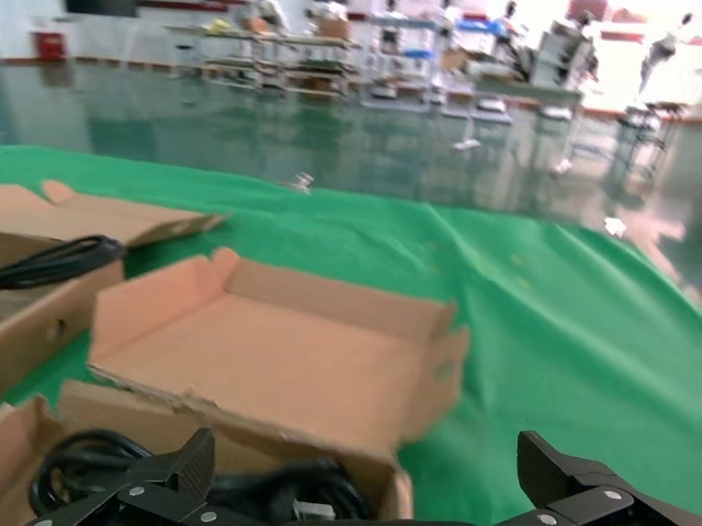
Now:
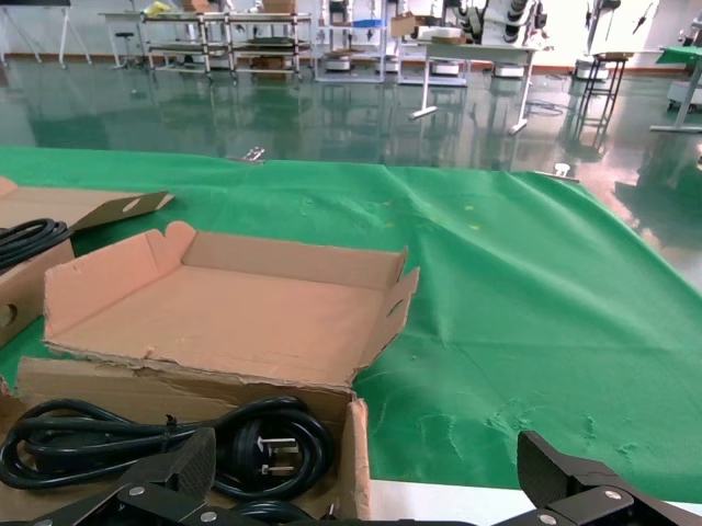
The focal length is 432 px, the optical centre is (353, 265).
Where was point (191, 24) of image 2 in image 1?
[247, 42]
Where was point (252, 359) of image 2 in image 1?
[293, 411]
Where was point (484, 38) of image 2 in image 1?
[533, 78]
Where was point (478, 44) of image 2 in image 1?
[527, 83]
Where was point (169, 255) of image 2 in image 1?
[214, 283]
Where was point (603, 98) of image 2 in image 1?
[653, 147]
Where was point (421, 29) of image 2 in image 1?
[471, 64]
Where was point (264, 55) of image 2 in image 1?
[314, 76]
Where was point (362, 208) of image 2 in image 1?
[407, 250]
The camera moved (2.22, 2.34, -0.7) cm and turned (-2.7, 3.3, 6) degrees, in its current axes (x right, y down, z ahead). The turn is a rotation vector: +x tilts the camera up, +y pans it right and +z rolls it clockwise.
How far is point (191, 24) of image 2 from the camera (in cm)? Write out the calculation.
Same point in image 1: (247, 42)
Lens distortion: small
Corrected for the turn = (247, 42) rotated by (2.7, -3.3, -6) degrees = (192, 26)
Disparity in y = 26 − 24 = 2 px, too small to triangulate
Depth ≈ 504.6 cm
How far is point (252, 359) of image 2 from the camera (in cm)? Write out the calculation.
Same point in image 1: (293, 411)
Lens distortion: small
Corrected for the turn = (293, 411) rotated by (2.7, -3.3, -6) degrees = (283, 397)
Disparity in y = 397 − 359 = 38 px
Pixels from centre = 397 − 265 = 132 px
Depth = (focal length × move down − pixels from centre × move ahead) / disparity = (432 × 2.34 − 132 × (-0.7)) / 38 = (1010.88 − (-92.4)) / 38 = 1103.28 / 38 = 29.0 cm
